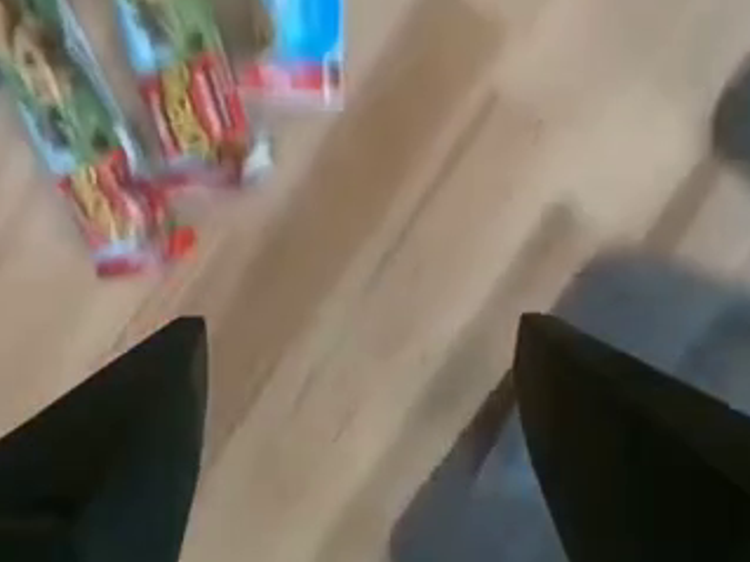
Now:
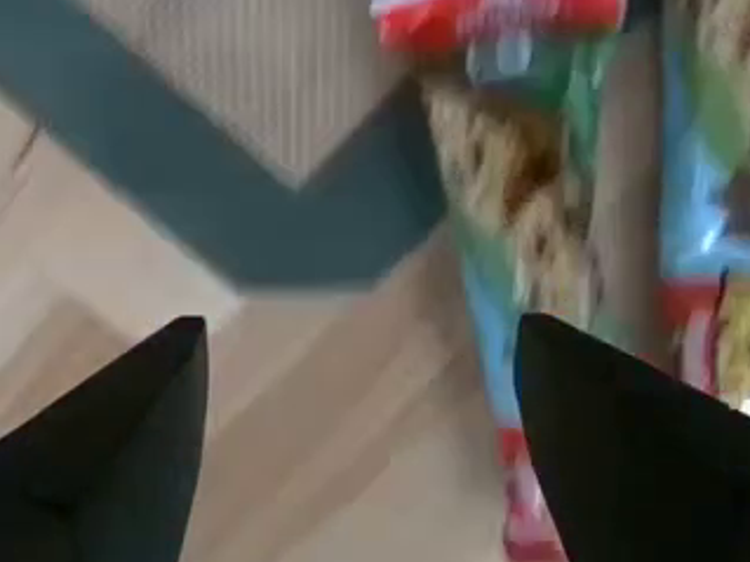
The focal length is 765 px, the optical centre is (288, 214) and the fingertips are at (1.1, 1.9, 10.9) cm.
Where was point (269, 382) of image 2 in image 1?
out of view
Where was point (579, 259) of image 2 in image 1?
[52, 59]
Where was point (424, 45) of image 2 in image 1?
out of view
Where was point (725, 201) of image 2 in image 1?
[141, 23]
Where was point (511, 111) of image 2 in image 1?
out of view
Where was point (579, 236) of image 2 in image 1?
[55, 52]
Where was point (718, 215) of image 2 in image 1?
[143, 34]
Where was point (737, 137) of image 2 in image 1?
out of view
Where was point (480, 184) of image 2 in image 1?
out of view
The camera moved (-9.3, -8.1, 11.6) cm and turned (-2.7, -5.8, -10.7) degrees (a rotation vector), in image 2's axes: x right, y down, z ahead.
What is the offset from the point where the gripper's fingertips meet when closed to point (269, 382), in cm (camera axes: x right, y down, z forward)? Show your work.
Match in image 1: out of view, so can't triangulate
Estimated depth ≈ 17.3 cm
Right of the camera = (x − centre x) × depth ÷ focal length = (269 − 288) × 17.3 ÷ 765 = -0.4 cm
Down from the camera = (y − centre y) × depth ÷ focal length = (382 − 214) × 17.3 ÷ 765 = 3.8 cm
From the fingertips = (right, down, depth) − fingertips = (-0.4, 3.8, 17.3) − (1.1, 1.9, 10.9) = (-1.5, 1.9, 6.4) cm
Would closing now pinch that exact spot? no
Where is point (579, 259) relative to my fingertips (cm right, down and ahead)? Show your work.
Match in image 1: (52, 59)
Lens distortion: small
Without the rotation = (52, 59) rotated by (2.7, 5.8, 10.7) degrees = (167, -8)
Parallax in x = 167 − 579 = -412 px
Pixels from centre = 167 − 288 = -121 px
Depth = (focal length × move right − pixels from centre × move ahead) ÷ parallax = (765 × (-9.3) − (-121) × 11.6) ÷ (-412) = (-7114.5 − (-1403.6)) ÷ (-412) = -5710.9 ÷ (-412) = 13.9 cm
Right of the camera = (x − centre x) × depth ÷ focal length = (579 − 288) × 13.9 ÷ 765 = 5.3 cm
Down from the camera = (y − centre y) × depth ÷ focal length = (259 − 214) × 13.9 ÷ 765 = 0.8 cm
From the fingertips = (right, down, depth) − fingertips = (5.3, 0.8, 13.9) − (1.1, 1.9, 10.9) = (4.2, -1.1, 3.0) cm
Would closing now pinch that exact spot? no
